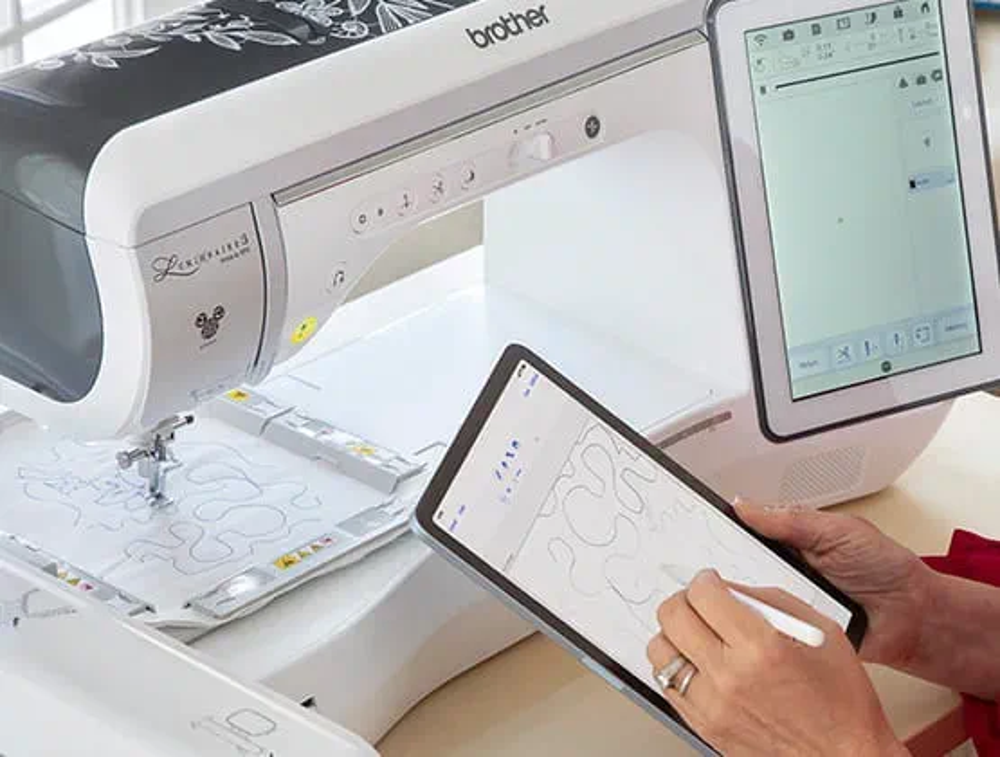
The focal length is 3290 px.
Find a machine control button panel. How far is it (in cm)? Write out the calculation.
Pixel: (480, 172)
Endpoints: (352, 226), (600, 121)
Size in pixels = sqrt((600 - 352)**2 + (226 - 121)**2) = 269 px
Actual size ~ 15.4 cm
Distance = focal length * actual size / size in pixels = 3290 * 15.4 / 269 = 188.3 cm
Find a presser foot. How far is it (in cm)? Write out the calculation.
Pixel: (155, 458)
Endpoints: (146, 501), (168, 419)
Size in pixels = sqrt((168 - 146)**2 + (501 - 419)**2) = 85 px
Actual size ~ 5.0 cm
Distance = focal length * actual size / size in pixels = 3290 * 5.0 / 85 = 193.5 cm
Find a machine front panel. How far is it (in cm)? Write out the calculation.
Pixel: (202, 310)
Endpoints: (175, 411), (224, 215)
Size in pixels = sqrt((224 - 175)**2 + (411 - 215)**2) = 202 px
Actual size ~ 10.8 cm
Distance = focal length * actual size / size in pixels = 3290 * 10.8 / 202 = 175.9 cm
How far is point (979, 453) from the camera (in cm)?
225.6
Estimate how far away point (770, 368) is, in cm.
208.0
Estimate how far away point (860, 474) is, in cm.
216.9
